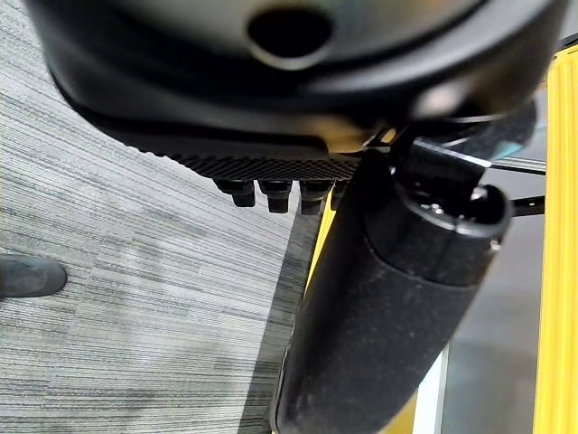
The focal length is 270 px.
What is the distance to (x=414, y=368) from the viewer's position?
2.70 inches

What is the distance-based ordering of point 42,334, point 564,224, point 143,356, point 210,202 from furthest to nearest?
point 210,202 → point 143,356 → point 42,334 → point 564,224

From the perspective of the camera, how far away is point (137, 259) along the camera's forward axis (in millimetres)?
540

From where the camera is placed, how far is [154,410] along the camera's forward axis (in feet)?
1.773

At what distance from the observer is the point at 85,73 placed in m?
0.047

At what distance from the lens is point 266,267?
719 millimetres

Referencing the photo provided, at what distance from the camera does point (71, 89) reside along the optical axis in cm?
5.1

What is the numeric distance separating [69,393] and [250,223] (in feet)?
1.519

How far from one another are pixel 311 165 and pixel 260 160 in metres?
0.013

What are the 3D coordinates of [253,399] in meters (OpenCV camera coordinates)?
(-0.116, 0.415, 0.666)

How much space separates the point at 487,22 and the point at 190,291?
2.100 feet

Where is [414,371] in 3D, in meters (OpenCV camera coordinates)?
(0.029, 0.036, 0.069)

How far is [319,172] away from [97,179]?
0.585 metres

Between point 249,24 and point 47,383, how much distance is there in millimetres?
653

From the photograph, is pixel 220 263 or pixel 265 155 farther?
pixel 220 263

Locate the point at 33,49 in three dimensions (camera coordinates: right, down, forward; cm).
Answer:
(-47.4, -31.8, 47.2)

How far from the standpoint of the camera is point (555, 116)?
0.347 meters

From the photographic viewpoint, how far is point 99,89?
4.9cm

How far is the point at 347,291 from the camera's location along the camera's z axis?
0.209 feet

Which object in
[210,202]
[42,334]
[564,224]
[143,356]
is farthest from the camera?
[210,202]

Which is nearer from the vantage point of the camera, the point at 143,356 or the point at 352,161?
the point at 352,161

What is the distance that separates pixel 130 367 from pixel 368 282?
0.626 m
